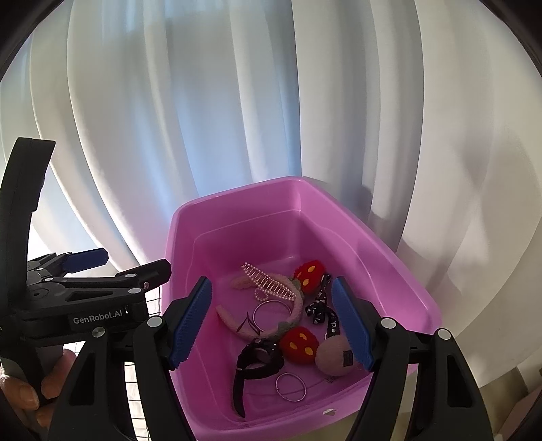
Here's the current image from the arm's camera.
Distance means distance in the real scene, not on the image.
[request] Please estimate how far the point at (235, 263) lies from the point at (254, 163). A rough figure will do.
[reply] 21 cm
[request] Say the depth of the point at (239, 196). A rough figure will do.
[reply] About 37 cm.
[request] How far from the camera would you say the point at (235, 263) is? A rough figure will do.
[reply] The point at (235, 263) sits about 43 cm away.
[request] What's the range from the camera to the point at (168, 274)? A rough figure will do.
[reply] It's roughly 15 cm from the lens.
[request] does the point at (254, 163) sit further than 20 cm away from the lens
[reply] Yes.
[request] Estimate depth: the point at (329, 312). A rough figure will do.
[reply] I'd estimate 33 cm.
